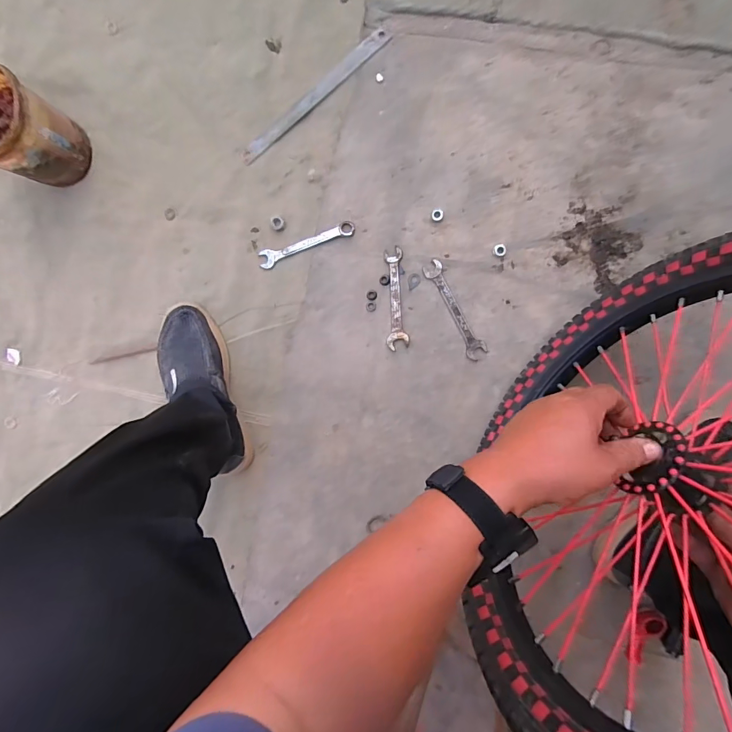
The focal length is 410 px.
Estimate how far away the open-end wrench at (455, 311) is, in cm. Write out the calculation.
Edges: (429, 263), (479, 357)
Physical span across the view ≈ 15.7 cm
Apparent span = sqrt((479 - 429)^2 + (357 - 263)^2) = 106 px
Distance = focal length * physical span / apparent span = 410 * 15.7 / 106 = 60.7 cm
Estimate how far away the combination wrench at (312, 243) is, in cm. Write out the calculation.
Edges: (260, 263), (355, 229)
Physical span across the view ≈ 15.3 cm
Apparent span = sqrt((355 - 260)^2 + (263 - 229)^2) = 101 px
Distance = focal length * physical span / apparent span = 410 * 15.3 / 101 = 62.1 cm
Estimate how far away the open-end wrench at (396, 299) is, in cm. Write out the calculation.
Edges: (393, 251), (395, 351)
Physical span across the view ≈ 14.9 cm
Apparent span = sqrt((395 - 393)^2 + (351 - 251)^2) = 100 px
Distance = focal length * physical span / apparent span = 410 * 14.9 / 100 = 61.1 cm
